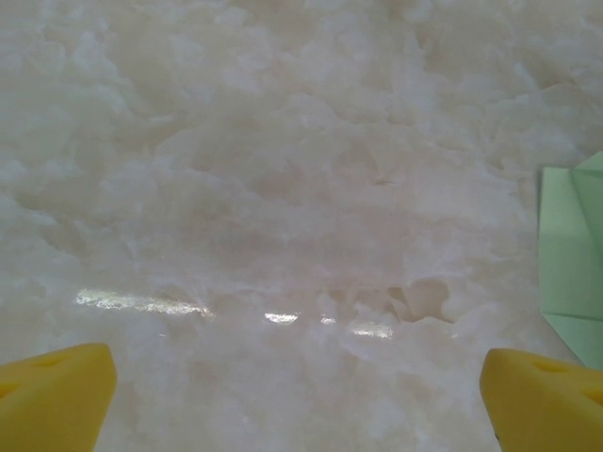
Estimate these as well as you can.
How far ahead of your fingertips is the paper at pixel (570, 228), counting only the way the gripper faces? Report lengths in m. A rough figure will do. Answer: 0.16 m more.
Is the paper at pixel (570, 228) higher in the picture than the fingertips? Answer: Yes.
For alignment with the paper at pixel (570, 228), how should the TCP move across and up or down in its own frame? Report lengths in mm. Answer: Go 185 mm to the right and 37 mm down.
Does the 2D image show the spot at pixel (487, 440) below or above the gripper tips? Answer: In the 2D image, the spot at pixel (487, 440) is below the gripper tips.
